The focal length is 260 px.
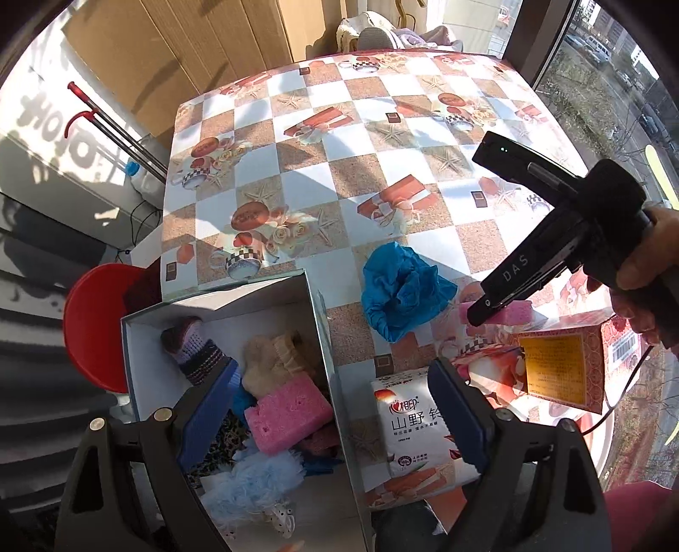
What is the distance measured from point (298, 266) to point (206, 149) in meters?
0.266

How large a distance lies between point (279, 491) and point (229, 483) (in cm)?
5.2

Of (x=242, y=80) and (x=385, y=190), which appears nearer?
(x=385, y=190)

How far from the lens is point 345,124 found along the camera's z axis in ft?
1.085

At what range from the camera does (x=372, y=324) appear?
0.251 meters

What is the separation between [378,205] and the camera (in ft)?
0.994

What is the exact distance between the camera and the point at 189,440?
0.201 ft

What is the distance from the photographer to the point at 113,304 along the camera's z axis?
0.455 metres

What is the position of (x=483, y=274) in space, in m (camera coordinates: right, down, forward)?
(0.180, -0.018, 0.277)

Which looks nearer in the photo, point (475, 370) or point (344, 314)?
point (475, 370)

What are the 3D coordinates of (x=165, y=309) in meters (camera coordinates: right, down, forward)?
(-0.161, 0.019, 0.214)

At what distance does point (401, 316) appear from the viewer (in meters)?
0.250

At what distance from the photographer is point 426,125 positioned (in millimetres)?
321

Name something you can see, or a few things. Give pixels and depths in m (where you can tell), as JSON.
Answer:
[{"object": "open box", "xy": [323, 340]}, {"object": "red stool", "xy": [93, 314]}, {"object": "checkered tablecloth", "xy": [340, 140], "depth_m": 0.325}, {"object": "crumpled blue cloth", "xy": [401, 289], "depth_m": 0.234}, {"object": "white snack packet", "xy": [416, 429], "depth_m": 0.194}, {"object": "knitted sock", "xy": [191, 344], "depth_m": 0.238}]

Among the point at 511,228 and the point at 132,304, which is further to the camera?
the point at 132,304

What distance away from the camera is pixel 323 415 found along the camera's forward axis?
0.626ft

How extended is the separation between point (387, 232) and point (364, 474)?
28.6 centimetres

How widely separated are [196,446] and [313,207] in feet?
0.947
